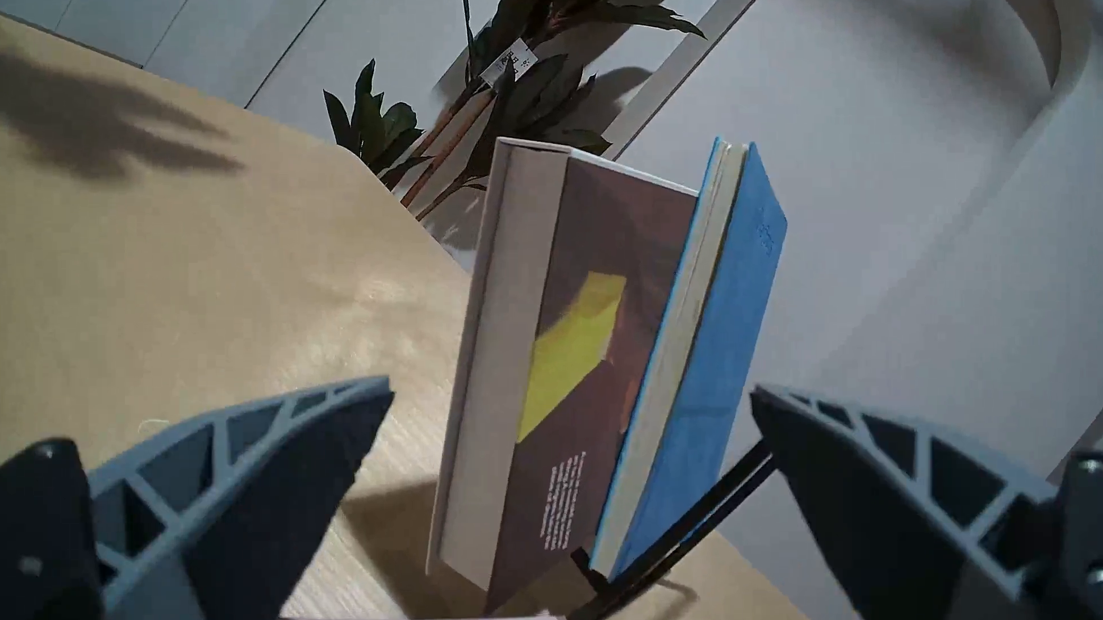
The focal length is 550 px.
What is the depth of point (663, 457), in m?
0.24
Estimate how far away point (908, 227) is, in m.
1.33
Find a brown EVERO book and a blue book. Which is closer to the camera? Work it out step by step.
Brown EVERO book: at (581, 234), depth ≈ 17.7 cm
Blue book: at (702, 414), depth ≈ 28.3 cm
Comparison: 17.7 < 28.3
Answer: brown EVERO book
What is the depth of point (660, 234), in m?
0.23
